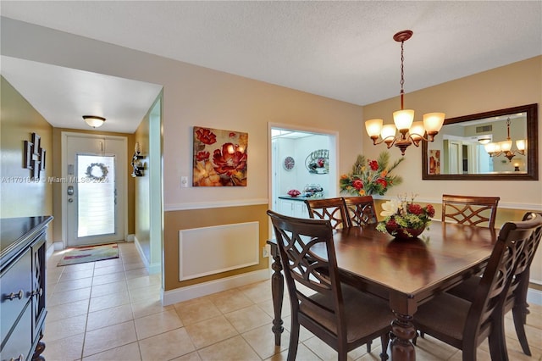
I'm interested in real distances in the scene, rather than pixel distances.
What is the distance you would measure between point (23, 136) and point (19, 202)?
2.59 ft

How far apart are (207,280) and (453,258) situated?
90.2 inches

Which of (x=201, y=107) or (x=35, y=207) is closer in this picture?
(x=201, y=107)

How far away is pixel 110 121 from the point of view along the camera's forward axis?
13.5 feet

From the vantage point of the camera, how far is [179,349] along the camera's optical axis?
6.19ft

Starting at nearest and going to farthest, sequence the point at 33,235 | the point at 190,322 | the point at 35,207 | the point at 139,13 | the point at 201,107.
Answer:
the point at 33,235 < the point at 139,13 < the point at 190,322 < the point at 201,107 < the point at 35,207

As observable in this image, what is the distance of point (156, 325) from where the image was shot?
2.19m

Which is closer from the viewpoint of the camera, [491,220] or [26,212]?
[491,220]

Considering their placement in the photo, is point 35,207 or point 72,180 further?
point 72,180

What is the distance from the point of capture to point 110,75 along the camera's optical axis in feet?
7.56

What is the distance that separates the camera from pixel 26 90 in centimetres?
267

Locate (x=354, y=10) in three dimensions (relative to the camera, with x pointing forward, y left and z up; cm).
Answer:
(184, -61, 124)

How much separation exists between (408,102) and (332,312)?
11.1 feet

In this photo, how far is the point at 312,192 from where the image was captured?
5367mm

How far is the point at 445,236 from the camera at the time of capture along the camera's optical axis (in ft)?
6.56

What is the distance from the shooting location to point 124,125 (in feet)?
14.6

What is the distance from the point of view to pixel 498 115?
2.82 meters

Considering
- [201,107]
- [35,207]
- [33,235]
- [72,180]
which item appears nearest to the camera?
[33,235]

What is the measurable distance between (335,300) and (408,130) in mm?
1541

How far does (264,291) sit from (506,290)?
6.84 feet

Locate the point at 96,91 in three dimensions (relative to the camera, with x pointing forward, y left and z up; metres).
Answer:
(2.70, 1.86, 0.94)

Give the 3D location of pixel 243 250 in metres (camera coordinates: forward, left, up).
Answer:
(3.03, 0.33, -0.84)

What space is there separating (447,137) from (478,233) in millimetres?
1651
